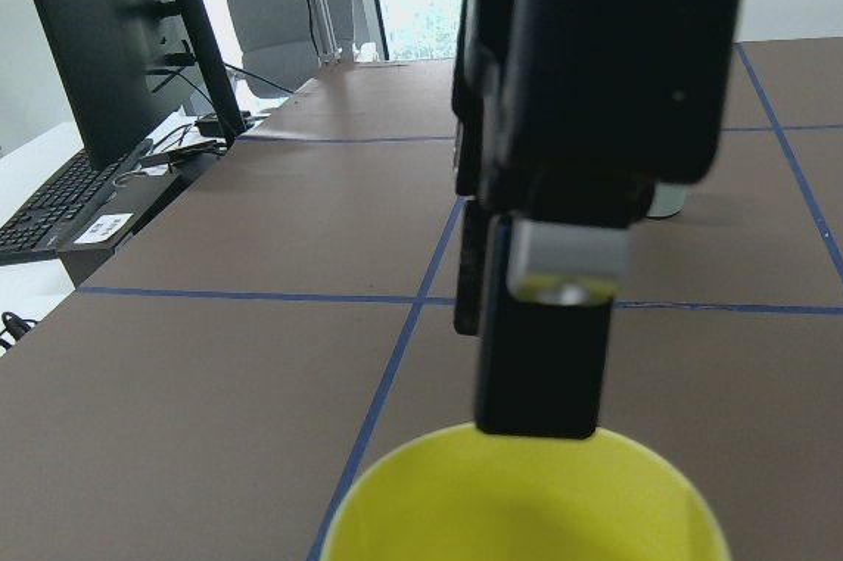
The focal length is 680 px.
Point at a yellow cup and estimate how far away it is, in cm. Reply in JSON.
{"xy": [469, 521], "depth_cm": 15.9}
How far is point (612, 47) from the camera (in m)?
0.08
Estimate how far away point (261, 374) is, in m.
0.61
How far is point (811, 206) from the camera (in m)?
0.75
